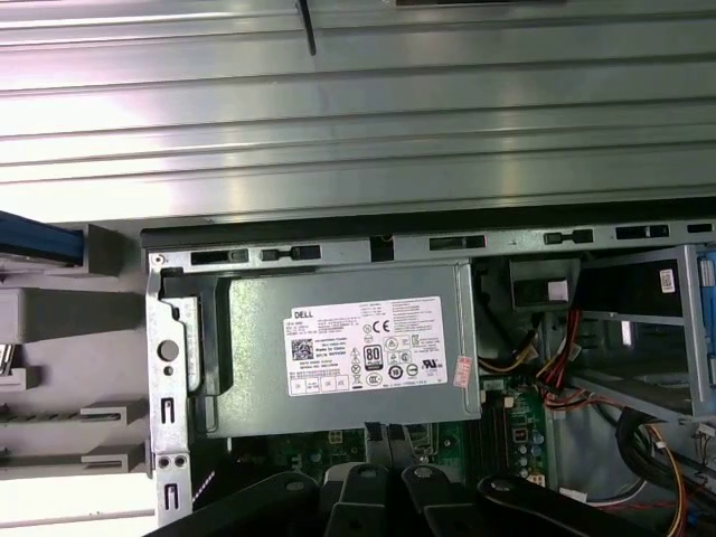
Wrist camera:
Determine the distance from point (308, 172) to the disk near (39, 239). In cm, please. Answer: 20.1 cm
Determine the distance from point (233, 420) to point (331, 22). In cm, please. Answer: 34.2 cm
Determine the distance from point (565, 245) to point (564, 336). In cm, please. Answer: 16.7 cm
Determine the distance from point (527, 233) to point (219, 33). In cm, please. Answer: 32.8 cm
